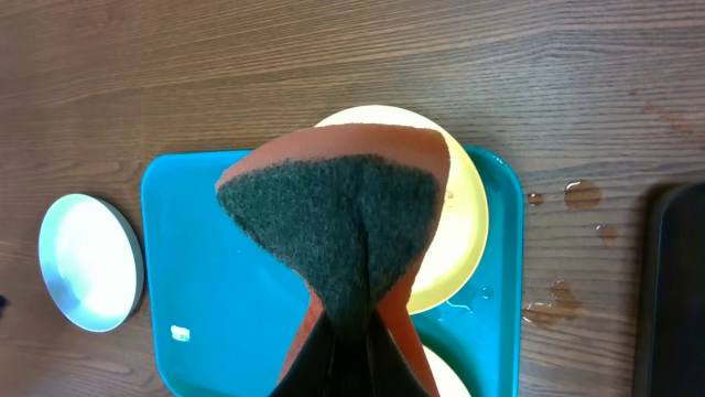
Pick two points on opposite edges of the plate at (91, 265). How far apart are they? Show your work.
Physical size ≈ 18.6 cm
Opposite edges: (69, 196), (113, 327)
Size in pixels = √((113 - 69)² + (327 - 196)²) = 138 px
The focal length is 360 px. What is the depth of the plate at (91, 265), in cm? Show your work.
Depth = focal length · physical size / size in pixels = 360 · 18.6 / 138 = 48.5 cm
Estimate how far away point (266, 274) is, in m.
0.388
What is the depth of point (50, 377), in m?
0.552
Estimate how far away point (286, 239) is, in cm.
7.8
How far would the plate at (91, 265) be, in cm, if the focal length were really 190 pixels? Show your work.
Depth = focal length · physical size / size in pixels = 190 · 18.6 / 138 = 25.6 cm
